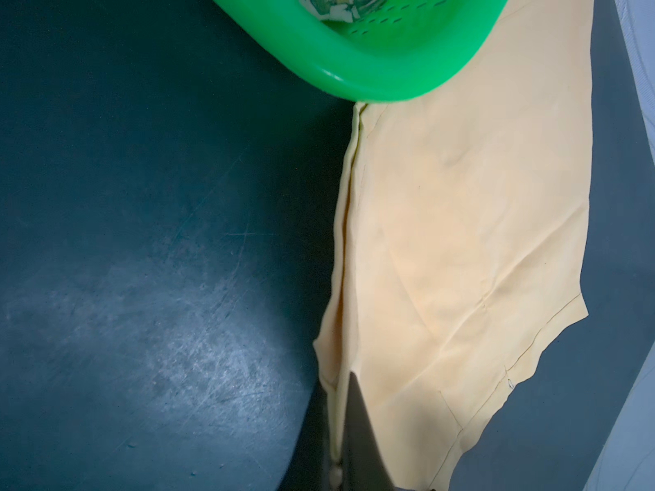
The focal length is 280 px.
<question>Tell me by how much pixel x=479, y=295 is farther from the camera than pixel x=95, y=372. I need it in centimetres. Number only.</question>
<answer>12.3</answer>
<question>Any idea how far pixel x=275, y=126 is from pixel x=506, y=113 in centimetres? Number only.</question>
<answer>22.7</answer>
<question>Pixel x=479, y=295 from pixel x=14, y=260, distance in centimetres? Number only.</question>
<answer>34.8</answer>
